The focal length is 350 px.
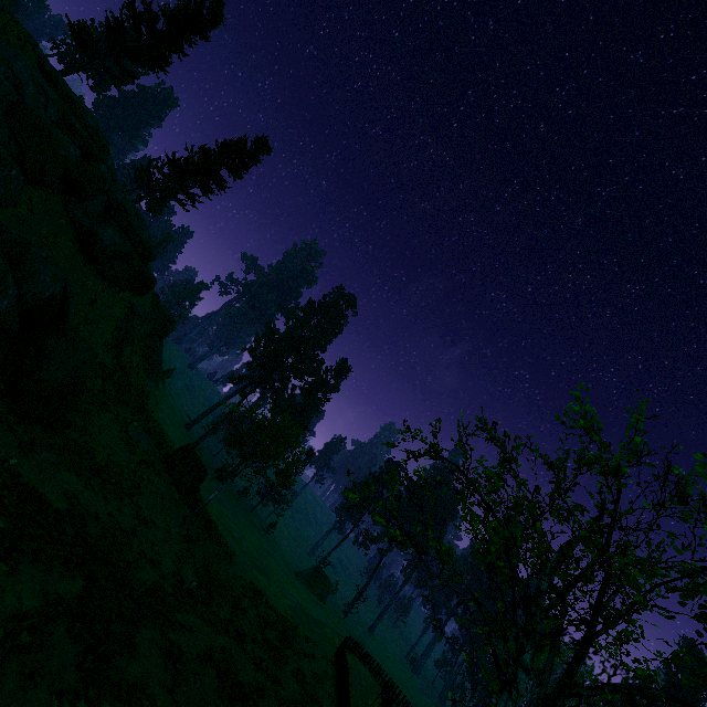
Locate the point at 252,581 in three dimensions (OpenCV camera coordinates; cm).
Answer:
(-877, 1979, 3067)

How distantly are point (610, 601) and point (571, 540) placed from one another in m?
1.90

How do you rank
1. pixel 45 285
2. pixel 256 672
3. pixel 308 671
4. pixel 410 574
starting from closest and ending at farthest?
pixel 45 285, pixel 256 672, pixel 308 671, pixel 410 574

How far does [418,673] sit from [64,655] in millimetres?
93708

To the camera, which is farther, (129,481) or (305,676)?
(305,676)

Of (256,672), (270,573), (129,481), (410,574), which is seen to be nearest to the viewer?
(256,672)

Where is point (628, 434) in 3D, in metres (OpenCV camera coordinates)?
(6.14, 1.82, 7.91)

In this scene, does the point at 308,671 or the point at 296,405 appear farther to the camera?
the point at 296,405

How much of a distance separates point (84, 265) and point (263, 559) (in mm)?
38878

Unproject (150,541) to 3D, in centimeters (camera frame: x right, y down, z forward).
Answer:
(-1033, 960, 1802)

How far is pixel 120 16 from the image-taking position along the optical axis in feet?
91.8

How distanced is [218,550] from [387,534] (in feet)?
179

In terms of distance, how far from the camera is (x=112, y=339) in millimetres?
26922

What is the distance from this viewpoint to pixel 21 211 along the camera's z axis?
19.8 metres

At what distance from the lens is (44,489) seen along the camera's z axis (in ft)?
44.7

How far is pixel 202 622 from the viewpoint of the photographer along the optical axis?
1644 centimetres

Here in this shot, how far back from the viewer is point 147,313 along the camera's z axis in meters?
34.1

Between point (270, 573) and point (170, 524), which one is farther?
point (270, 573)

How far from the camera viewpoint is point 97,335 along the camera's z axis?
24.9 metres

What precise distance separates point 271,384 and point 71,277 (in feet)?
129

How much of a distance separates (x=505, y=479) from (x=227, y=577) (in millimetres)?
19891

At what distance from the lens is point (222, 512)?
4331 cm

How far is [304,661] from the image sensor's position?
25.2m
